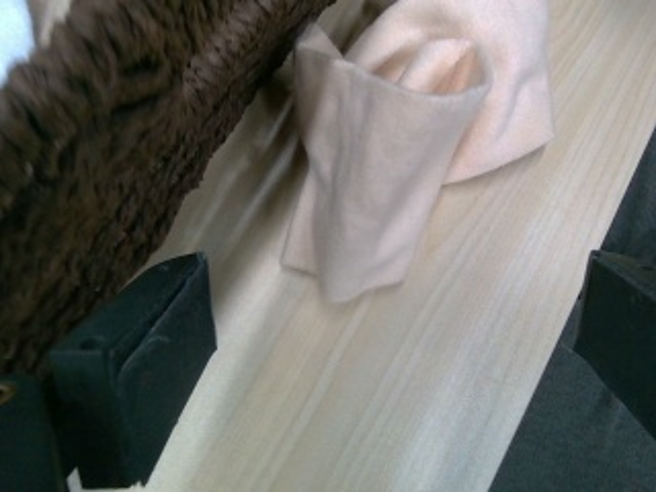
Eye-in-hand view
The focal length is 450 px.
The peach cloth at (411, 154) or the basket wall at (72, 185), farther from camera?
the peach cloth
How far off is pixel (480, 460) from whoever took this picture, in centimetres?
18.0 centimetres
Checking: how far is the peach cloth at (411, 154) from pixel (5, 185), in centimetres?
12.0 centimetres
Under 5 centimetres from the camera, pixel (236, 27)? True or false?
false
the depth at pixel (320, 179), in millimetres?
172 millimetres
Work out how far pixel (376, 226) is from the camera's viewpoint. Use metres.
0.175 metres
